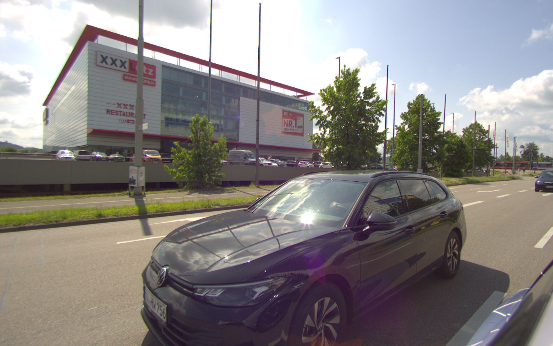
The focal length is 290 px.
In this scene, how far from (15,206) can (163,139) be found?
2566 inches

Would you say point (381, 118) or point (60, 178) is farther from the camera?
point (381, 118)

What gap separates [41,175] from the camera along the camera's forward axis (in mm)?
15195

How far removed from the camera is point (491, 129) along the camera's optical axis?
53.6 meters

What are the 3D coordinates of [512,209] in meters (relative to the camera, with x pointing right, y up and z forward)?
(8.53, -1.37, 10.17)

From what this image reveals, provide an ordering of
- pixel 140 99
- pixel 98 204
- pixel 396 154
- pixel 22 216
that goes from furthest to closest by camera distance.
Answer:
pixel 396 154 > pixel 140 99 > pixel 98 204 > pixel 22 216

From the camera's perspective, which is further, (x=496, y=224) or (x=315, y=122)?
(x=315, y=122)

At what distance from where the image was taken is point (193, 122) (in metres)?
16.8

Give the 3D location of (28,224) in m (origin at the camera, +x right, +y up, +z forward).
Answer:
(-6.11, -1.32, 7.16)

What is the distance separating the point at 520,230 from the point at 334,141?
65.9 feet

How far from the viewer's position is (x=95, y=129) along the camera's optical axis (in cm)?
5732

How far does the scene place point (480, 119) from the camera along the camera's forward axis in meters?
53.5

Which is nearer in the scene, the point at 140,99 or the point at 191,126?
the point at 140,99

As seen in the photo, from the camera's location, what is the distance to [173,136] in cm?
6817

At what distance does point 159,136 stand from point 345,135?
51018 millimetres

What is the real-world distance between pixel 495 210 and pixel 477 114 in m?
50.4

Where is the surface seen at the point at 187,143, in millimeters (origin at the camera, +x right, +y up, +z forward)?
(-4957, 1451, 16696)

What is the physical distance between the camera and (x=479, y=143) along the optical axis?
5244cm

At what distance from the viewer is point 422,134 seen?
33378 mm

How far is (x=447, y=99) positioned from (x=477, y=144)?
18610 mm

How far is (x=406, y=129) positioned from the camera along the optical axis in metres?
36.0

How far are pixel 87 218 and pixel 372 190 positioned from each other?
26.3 feet

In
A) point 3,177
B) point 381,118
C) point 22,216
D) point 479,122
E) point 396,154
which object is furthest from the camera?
point 479,122
